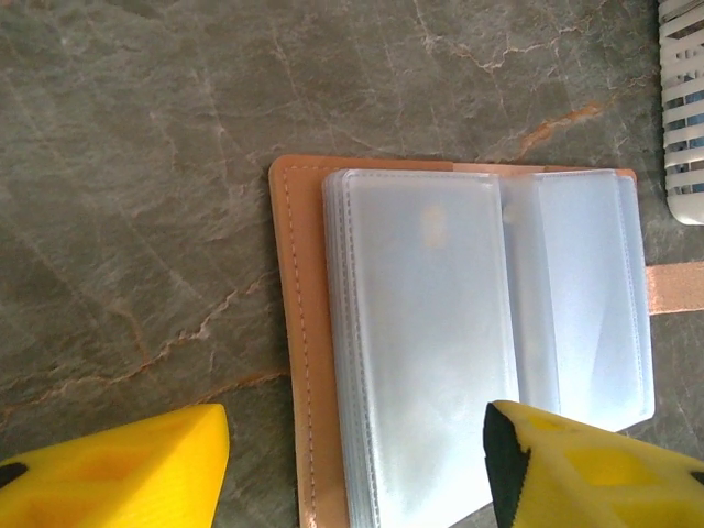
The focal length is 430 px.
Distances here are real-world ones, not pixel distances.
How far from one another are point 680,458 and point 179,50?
0.123 meters

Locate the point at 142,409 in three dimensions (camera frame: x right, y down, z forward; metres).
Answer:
(-0.044, 0.031, 0.093)

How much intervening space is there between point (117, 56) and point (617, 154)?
7.36 inches

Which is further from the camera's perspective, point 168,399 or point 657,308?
point 657,308

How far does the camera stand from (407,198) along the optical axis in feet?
0.369

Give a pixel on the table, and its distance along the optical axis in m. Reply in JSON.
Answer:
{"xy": [166, 165], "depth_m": 0.096}

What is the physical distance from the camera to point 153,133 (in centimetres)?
9.5

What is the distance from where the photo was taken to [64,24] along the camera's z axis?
0.087m

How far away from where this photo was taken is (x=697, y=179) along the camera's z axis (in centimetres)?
18.4

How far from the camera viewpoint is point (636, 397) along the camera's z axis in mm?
165

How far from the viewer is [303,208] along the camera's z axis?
10.5 centimetres

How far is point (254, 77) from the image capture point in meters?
0.106

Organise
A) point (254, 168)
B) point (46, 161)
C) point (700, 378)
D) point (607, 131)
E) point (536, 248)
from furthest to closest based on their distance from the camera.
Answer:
point (700, 378) → point (607, 131) → point (536, 248) → point (254, 168) → point (46, 161)

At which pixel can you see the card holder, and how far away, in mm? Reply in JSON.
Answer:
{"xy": [473, 309], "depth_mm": 124}

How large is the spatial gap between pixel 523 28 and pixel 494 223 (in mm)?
80

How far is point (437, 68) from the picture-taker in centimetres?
13.5

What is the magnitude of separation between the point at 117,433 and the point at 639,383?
17.9 centimetres

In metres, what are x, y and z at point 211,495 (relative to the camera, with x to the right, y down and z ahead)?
(-0.028, 0.047, 0.088)

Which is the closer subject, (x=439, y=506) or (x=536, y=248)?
(x=439, y=506)
